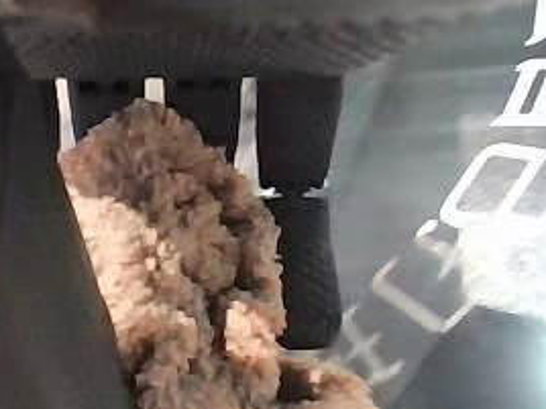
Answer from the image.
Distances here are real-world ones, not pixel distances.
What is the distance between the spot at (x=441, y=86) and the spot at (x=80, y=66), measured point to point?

The spot at (x=441, y=86) and the spot at (x=80, y=66) sit about 14.5 centimeters from each other.

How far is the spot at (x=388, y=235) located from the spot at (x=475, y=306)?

The estimated distance from the spot at (x=475, y=306) to the spot at (x=388, y=235) is 3.2 centimeters.

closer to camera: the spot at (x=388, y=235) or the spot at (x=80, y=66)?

Of the spot at (x=80, y=66) and the spot at (x=388, y=235), the one nearer the lens is the spot at (x=80, y=66).

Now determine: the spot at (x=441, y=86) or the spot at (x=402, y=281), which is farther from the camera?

Between the spot at (x=441, y=86) and the spot at (x=402, y=281), the object deeper in the scene is the spot at (x=441, y=86).

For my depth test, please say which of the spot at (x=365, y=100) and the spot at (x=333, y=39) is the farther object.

Between the spot at (x=333, y=39) and the spot at (x=365, y=100), the one that lies farther from the camera is the spot at (x=365, y=100).

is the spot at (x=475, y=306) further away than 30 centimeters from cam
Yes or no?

no

